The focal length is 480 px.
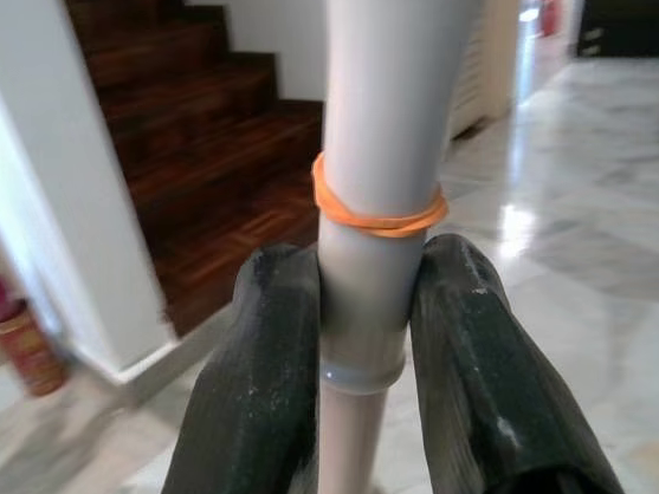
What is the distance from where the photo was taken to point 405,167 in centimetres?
7.1

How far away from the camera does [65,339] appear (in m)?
1.145

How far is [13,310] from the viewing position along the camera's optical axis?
102.4 cm

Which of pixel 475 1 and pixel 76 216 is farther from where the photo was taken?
pixel 76 216

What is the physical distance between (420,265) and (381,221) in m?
0.016

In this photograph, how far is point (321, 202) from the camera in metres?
0.082

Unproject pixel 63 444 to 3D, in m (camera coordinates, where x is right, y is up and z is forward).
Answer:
(-0.545, -0.406, 0.993)

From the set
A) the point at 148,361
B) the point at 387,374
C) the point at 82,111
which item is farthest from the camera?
the point at 148,361

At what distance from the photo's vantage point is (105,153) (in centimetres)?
88.1

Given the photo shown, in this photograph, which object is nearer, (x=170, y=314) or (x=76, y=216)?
(x=76, y=216)

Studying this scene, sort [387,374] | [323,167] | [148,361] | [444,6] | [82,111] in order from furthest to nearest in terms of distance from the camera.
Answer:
1. [148,361]
2. [82,111]
3. [387,374]
4. [323,167]
5. [444,6]

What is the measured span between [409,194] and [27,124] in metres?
0.900

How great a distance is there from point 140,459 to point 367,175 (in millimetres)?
1042

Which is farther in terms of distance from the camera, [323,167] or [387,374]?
[387,374]

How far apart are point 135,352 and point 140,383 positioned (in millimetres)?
69

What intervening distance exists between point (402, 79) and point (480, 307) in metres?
0.034

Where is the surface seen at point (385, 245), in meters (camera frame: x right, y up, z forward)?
(0.009, 0.000, 0.079)

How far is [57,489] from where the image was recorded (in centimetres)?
90.9

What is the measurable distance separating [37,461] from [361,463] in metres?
1.095

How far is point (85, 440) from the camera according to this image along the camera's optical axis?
0.999 metres

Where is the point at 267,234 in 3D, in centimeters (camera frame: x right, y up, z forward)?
(-16.6, 3.4, 130.6)

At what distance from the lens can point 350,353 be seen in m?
0.097

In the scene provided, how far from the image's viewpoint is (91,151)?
863 mm
